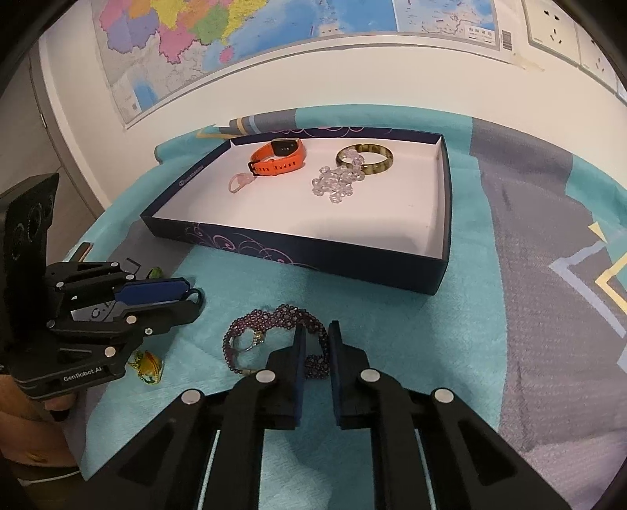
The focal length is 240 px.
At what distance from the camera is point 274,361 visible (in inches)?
3.55

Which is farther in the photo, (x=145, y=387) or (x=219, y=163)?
(x=219, y=163)

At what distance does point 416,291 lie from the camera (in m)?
0.133

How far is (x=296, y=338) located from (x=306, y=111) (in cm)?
33.4

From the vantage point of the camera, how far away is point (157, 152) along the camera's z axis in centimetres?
47.0

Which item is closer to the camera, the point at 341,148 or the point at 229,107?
the point at 341,148

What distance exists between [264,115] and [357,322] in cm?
36.8

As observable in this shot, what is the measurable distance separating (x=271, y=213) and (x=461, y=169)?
0.659 feet

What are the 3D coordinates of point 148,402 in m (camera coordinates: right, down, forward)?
(-0.113, 0.089, 0.115)

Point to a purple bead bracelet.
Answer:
(274, 334)

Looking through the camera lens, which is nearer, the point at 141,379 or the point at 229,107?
the point at 141,379

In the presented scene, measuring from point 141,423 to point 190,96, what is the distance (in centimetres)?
54.4

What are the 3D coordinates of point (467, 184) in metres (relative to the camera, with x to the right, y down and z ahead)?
(0.147, -0.084, 0.188)

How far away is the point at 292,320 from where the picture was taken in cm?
13.4

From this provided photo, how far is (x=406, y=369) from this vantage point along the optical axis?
0.354 ft

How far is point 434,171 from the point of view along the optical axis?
0.208m

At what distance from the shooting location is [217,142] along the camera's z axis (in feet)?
1.315

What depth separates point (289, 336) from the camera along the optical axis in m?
0.134
